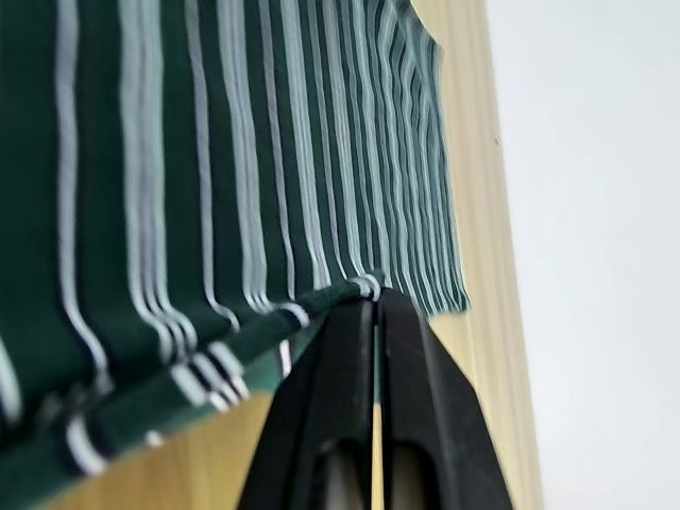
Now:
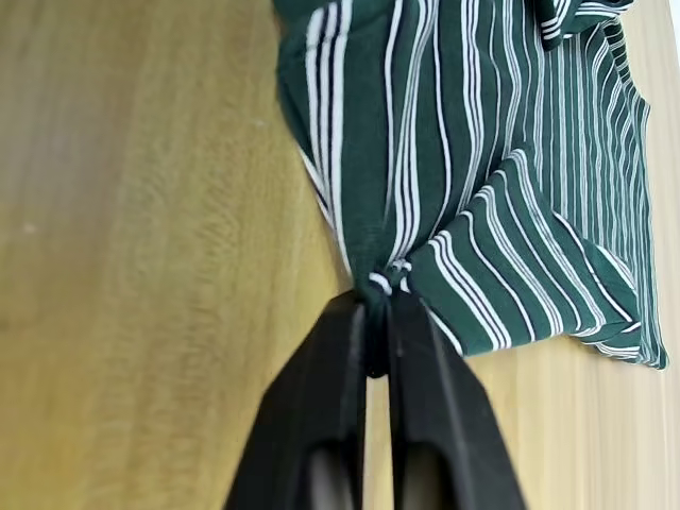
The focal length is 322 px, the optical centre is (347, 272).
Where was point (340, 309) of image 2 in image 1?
on the gripper
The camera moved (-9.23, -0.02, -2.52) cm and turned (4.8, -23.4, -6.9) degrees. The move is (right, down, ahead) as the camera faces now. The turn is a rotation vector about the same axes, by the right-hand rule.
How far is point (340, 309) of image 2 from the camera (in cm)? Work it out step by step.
In image 1: it moves with the camera, so can't triangulate
Depth ≈ 8.0 cm
